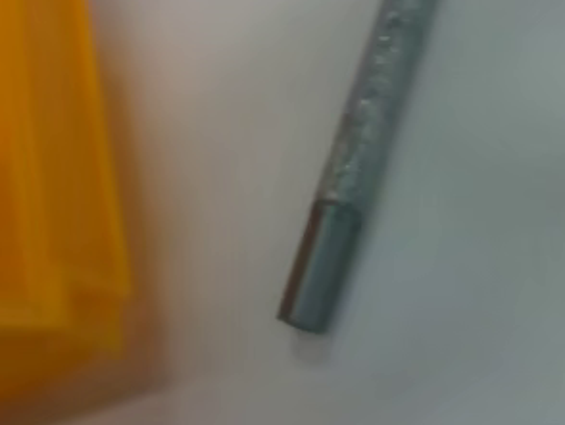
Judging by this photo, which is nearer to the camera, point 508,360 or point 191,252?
point 508,360

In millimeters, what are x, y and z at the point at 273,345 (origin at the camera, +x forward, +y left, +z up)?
(314, 2, -36)

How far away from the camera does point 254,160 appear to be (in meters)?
0.336

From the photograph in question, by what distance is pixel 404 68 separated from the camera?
0.315 m

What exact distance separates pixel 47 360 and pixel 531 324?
0.118 m

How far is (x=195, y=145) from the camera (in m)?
0.347

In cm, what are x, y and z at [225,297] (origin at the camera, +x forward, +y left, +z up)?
(32.6, 1.6, -2.3)

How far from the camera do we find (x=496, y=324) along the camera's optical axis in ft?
0.948

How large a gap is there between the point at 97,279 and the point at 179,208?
57 millimetres

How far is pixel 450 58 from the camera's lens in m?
0.319

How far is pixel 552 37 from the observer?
0.308 meters

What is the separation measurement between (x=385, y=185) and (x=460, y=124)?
2.6 cm

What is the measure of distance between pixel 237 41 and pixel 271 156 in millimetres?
41

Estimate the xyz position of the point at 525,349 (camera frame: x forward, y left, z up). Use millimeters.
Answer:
(284, -60, -34)

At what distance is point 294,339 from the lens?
31.2cm

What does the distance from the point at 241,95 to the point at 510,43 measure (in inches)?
3.21

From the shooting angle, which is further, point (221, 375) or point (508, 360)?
point (221, 375)

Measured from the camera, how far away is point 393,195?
313 mm

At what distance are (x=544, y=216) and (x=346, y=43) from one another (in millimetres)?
81

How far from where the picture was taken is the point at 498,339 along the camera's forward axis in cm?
28.7
